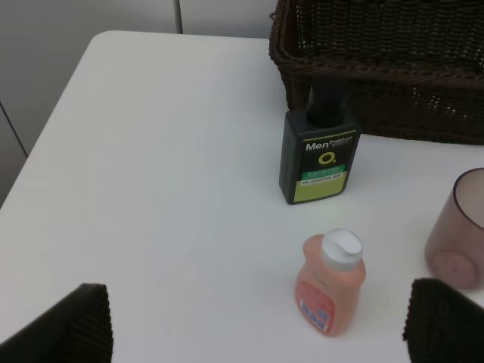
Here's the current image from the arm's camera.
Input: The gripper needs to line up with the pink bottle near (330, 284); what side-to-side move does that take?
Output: I need to move sideways to line up with the pink bottle near (330, 284), and the move is 6.1cm to the right.
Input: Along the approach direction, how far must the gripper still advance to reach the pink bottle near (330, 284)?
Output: Looking down the gripper's axis, the fingertips are behind the pink bottle near (330, 284) by 18.0cm.
